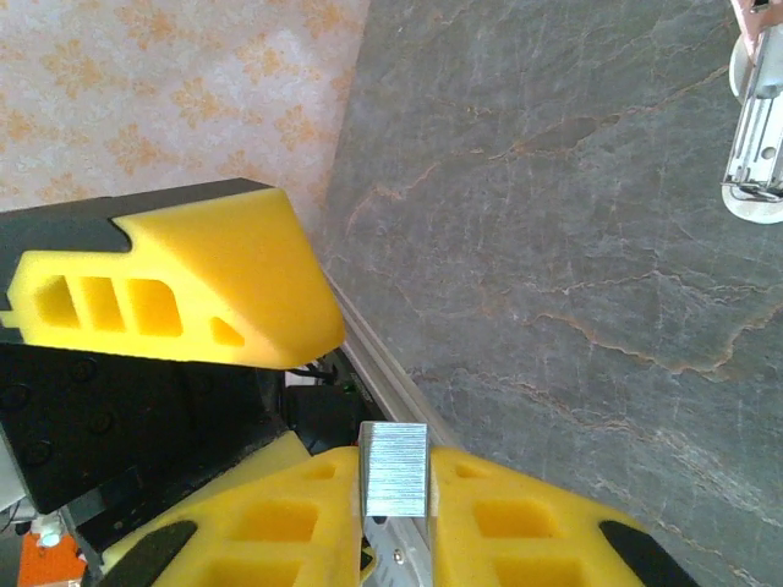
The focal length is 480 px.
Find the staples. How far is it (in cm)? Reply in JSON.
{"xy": [394, 468], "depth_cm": 8.6}
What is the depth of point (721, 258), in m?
0.182
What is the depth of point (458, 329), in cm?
32.7
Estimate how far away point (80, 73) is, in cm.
51.5
